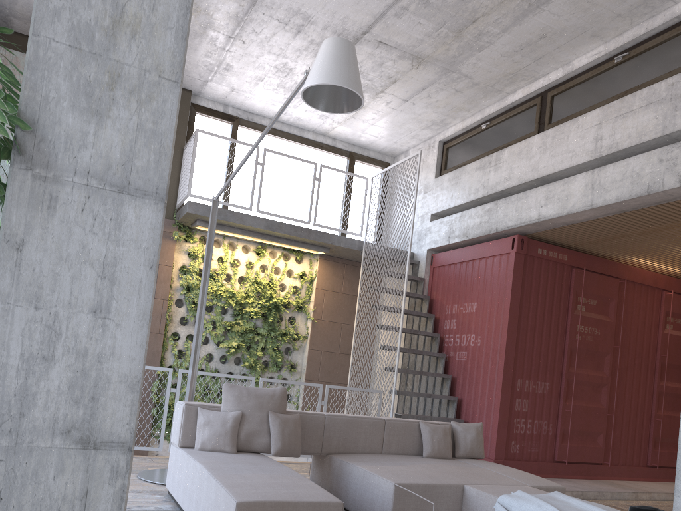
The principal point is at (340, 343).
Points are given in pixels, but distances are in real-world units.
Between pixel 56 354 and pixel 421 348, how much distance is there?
7.62 m

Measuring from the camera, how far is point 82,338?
1.62 metres

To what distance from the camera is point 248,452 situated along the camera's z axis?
468 cm

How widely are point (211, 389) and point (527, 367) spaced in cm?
468

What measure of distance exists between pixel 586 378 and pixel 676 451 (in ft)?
7.43

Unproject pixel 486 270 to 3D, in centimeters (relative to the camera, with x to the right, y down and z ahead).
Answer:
(200, -100, 798)

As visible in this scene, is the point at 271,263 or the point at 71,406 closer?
the point at 71,406

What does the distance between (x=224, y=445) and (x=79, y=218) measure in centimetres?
313

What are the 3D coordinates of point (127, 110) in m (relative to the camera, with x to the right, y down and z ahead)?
(-0.61, -0.67, 1.67)

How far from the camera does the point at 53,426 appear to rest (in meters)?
1.58

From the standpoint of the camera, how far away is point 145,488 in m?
4.99

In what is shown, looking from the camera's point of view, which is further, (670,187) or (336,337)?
(336,337)

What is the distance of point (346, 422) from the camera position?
524cm

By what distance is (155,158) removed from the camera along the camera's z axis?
1.70m

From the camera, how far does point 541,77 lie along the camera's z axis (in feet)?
23.9

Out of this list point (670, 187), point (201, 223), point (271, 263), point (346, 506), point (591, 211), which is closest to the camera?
point (346, 506)

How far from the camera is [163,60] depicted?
5.61ft

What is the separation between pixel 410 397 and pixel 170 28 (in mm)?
7665

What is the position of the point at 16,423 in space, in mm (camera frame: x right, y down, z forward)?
(-858, 212, 1546)

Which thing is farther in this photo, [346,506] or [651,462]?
[651,462]

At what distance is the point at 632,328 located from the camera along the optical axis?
27.9 ft

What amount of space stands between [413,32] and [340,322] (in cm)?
454

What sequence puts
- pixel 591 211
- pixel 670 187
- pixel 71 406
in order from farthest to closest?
1. pixel 591 211
2. pixel 670 187
3. pixel 71 406
